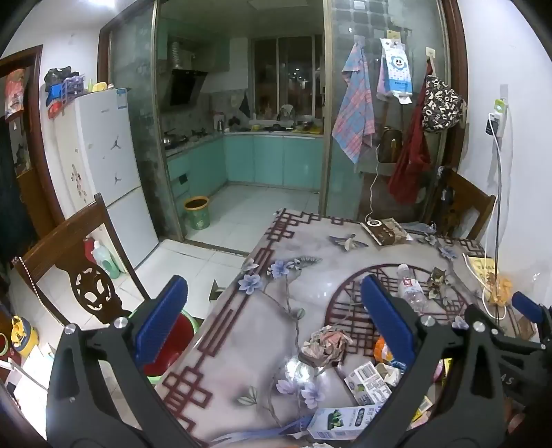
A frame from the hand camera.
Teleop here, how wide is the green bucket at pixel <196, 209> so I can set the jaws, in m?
0.216 meters
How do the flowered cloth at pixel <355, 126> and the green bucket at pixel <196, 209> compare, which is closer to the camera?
The flowered cloth
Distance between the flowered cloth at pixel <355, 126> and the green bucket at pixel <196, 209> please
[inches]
61.1 inches
